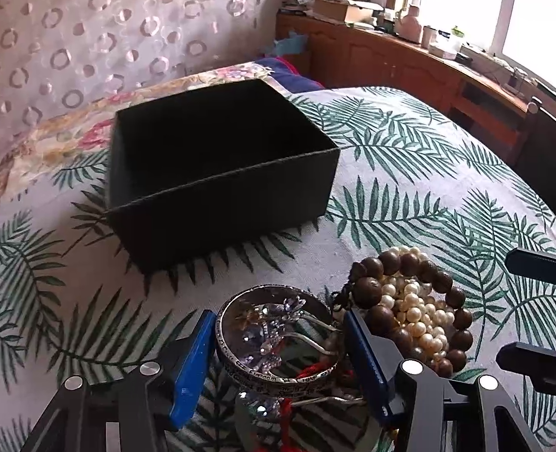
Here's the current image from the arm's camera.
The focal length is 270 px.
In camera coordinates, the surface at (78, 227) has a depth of 17.5 centimetres.
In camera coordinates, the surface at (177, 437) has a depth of 9.5 centimetres.
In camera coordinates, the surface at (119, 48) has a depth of 130.9 centimetres.
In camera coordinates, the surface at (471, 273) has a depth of 16.2 centimetres.
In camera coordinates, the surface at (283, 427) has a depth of 9.6 centimetres.
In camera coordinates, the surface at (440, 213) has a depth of 20.1 centimetres.
